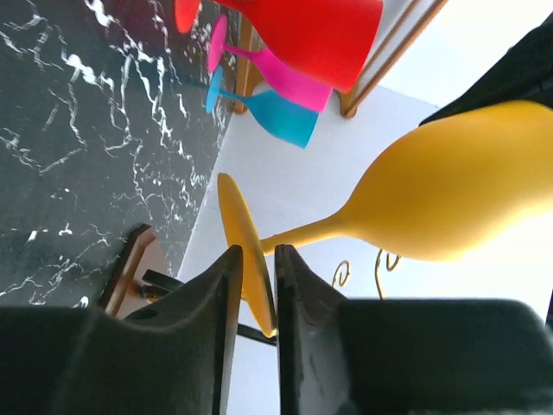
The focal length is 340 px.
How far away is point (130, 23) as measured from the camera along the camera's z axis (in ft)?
0.726

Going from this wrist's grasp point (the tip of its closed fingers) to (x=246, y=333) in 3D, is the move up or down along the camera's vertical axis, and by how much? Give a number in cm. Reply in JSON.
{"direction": "down", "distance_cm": 15.2}

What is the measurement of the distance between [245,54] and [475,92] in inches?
13.54

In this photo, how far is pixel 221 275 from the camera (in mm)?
100

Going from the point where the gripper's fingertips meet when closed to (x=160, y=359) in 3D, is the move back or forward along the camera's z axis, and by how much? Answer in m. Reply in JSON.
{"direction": "back", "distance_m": 0.104}

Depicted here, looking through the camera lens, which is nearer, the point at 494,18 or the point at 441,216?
the point at 441,216

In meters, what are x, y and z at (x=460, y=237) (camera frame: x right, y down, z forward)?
(0.080, 0.012, 0.147)

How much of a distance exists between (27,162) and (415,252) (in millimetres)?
194

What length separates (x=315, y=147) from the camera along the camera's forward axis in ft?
2.854

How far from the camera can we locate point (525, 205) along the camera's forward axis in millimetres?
145

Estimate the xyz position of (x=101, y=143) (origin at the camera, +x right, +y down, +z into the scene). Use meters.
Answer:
(-0.122, -0.046, 0.235)

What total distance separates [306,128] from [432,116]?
31.9 cm

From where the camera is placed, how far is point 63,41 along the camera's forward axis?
0.165 meters

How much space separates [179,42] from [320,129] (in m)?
0.596

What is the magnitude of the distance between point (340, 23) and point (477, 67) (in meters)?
0.628

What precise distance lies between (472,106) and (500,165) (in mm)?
62

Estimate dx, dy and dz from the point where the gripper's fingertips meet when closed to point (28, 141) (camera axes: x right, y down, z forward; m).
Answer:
(-0.112, -0.050, 0.013)

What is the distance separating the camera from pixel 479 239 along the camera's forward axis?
0.146 m

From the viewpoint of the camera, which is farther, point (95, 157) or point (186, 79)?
point (186, 79)

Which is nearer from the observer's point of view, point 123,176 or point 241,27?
point 123,176

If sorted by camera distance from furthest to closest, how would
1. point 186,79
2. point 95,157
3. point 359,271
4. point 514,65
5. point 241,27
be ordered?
point 359,271
point 241,27
point 186,79
point 95,157
point 514,65

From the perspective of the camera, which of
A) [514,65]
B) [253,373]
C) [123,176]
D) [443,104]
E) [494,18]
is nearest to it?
[514,65]

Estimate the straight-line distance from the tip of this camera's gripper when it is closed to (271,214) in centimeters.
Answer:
68.9

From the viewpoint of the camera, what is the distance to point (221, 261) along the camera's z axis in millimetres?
115

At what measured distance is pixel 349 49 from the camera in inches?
11.21

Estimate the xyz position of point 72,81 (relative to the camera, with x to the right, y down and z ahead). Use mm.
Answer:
(-110, -69, 181)

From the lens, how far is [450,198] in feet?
0.477
